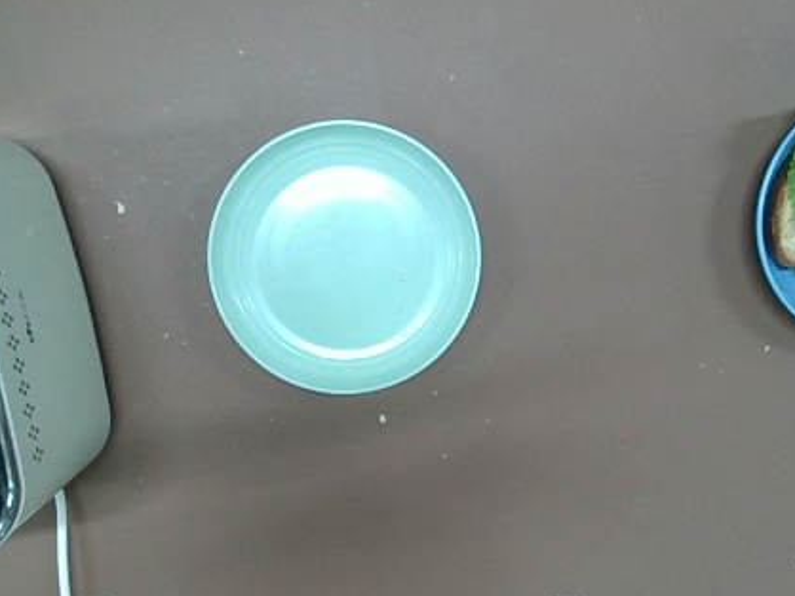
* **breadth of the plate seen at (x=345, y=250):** 199 mm
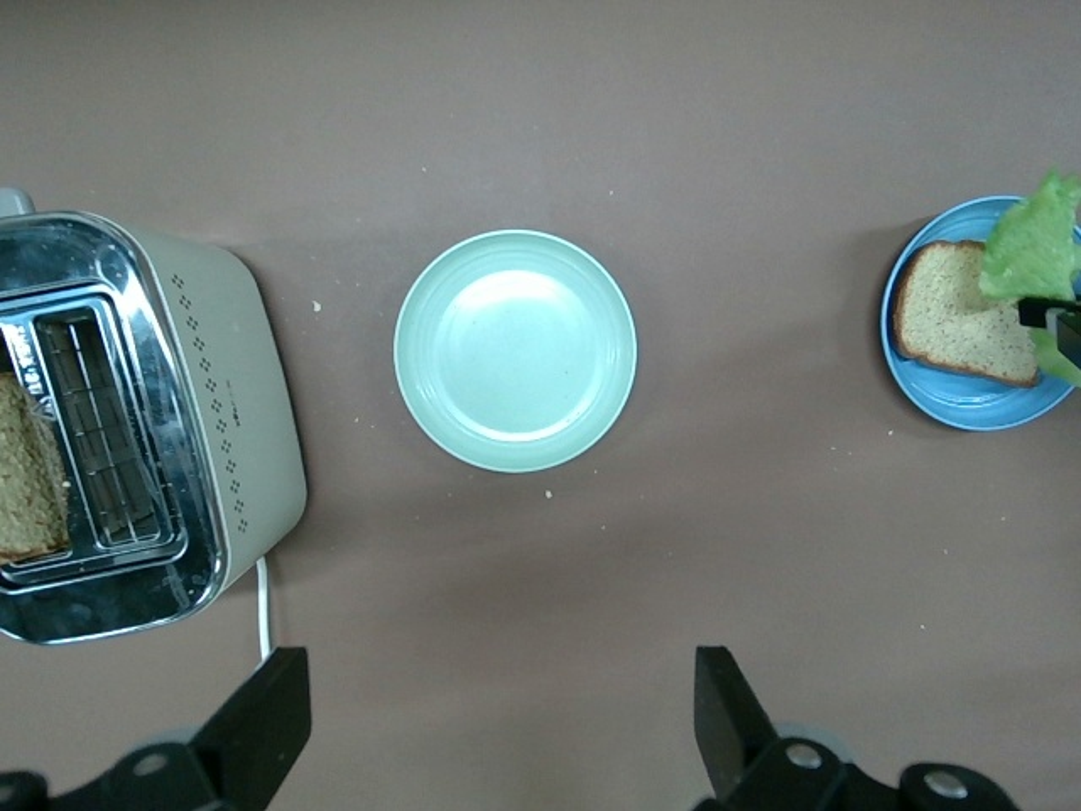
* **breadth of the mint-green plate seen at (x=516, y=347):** 199 mm
